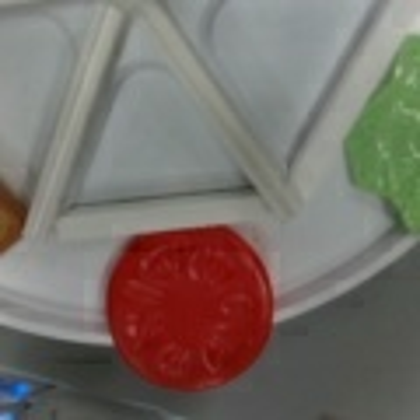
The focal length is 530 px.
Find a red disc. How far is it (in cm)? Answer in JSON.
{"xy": [187, 306], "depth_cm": 20.4}
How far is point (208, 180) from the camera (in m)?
0.195
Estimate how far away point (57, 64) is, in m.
0.175
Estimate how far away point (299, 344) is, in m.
0.333
